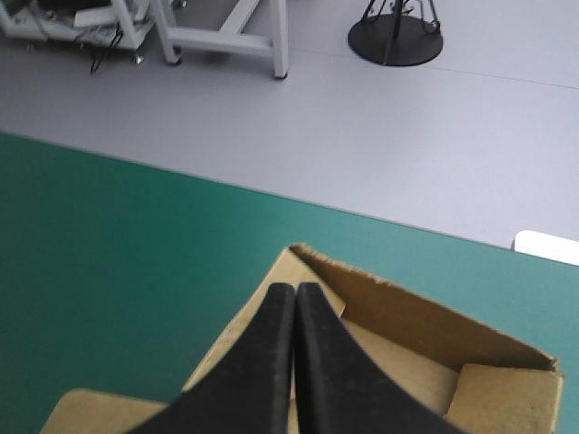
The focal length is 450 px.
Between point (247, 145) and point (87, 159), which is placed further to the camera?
point (247, 145)

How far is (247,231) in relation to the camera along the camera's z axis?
0.663 metres

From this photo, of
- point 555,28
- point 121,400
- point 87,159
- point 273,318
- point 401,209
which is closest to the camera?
point 273,318

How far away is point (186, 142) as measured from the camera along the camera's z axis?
2028 mm

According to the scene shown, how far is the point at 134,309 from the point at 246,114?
165.4 cm

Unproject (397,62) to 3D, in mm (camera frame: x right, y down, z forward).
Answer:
(551, -794, 2302)

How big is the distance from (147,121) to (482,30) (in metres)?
1.876

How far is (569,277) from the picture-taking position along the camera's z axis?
608 millimetres

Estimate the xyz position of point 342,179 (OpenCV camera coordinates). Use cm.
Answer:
(21.9, -15.3, 185.4)

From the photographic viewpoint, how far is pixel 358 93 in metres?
2.205

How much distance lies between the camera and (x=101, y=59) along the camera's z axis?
2.453m

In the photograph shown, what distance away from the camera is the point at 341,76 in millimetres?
2290

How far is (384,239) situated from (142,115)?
179.7 cm

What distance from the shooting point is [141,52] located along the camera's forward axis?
8.180ft

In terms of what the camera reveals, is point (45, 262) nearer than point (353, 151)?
Yes

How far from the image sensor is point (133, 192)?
71.5 cm

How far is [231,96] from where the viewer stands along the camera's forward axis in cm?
222.3

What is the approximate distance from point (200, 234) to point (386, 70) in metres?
1.928

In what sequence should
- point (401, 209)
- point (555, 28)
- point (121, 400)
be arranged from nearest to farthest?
point (121, 400)
point (401, 209)
point (555, 28)

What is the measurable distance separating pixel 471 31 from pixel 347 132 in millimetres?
1108

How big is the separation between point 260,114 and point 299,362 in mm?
2095

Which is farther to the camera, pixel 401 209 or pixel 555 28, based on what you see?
pixel 555 28

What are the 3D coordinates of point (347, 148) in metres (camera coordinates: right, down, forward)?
(0.253, -0.299, 1.966)
